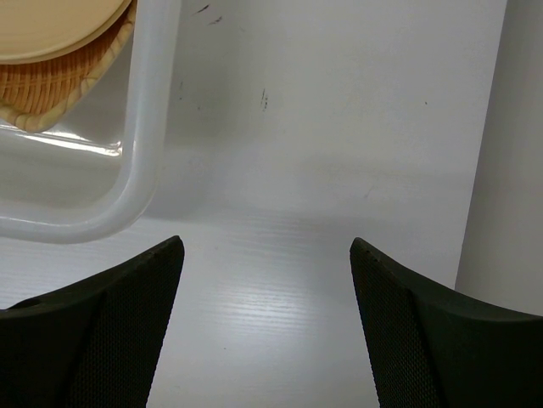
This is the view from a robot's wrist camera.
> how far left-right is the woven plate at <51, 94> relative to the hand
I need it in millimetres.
left by 141
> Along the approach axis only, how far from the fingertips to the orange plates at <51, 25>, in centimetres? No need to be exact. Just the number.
13
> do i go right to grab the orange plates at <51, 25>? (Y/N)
N
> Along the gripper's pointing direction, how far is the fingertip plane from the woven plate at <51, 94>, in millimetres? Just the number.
105
